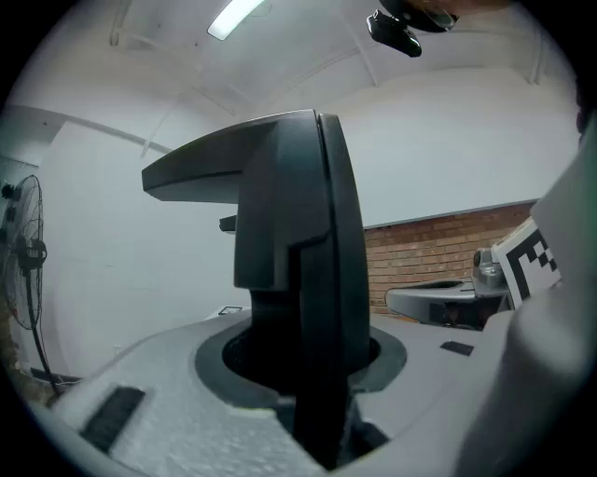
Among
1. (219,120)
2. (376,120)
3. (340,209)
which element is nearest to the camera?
(340,209)

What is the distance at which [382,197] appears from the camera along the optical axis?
94.0 centimetres

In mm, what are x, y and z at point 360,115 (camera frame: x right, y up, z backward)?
(647, 1293, -1129)

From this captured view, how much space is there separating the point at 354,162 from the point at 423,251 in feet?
3.00

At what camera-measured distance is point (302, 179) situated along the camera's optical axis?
0.07 m

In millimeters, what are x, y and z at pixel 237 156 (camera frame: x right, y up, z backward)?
(-38, 51, -76)

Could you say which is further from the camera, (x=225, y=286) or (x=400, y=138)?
(x=225, y=286)

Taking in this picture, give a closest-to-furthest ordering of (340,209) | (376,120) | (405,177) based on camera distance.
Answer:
(340,209), (405,177), (376,120)

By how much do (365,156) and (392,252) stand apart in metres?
0.83

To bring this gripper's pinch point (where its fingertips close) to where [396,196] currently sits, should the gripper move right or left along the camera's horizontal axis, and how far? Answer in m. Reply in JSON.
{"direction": "right", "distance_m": 0.702}

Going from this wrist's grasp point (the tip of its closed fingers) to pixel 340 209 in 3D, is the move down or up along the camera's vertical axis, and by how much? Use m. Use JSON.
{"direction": "up", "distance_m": 0.067}

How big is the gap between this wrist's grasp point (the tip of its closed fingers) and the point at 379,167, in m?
1.25

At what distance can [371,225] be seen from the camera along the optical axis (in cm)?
97.1

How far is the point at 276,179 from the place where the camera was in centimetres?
6.7

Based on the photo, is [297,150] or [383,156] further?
[383,156]

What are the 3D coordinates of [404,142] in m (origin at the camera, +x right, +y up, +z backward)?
(0.869, 0.798, -0.861)

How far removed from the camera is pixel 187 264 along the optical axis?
104.5cm

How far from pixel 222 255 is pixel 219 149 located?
1468mm

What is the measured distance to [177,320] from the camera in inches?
33.89

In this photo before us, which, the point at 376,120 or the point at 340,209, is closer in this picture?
the point at 340,209

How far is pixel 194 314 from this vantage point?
0.99 meters

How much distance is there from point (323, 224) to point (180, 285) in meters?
1.42

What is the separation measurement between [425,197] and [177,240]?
6.430 ft

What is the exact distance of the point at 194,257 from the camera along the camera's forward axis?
1.10m

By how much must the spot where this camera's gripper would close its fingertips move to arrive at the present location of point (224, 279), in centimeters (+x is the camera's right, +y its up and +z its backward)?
(-76.8, -37.2, -119.7)

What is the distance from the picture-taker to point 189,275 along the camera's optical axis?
1.04 metres

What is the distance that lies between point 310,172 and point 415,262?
46.31 inches
